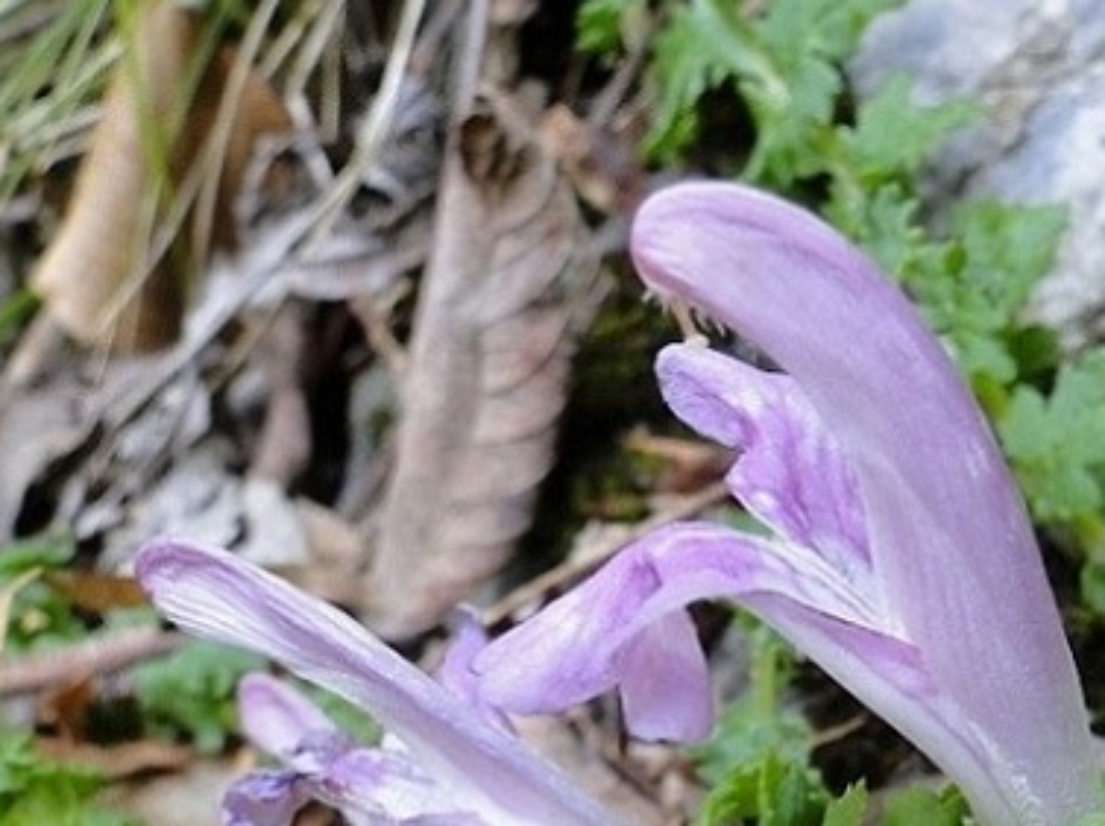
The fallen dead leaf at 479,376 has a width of eleven millimetres.
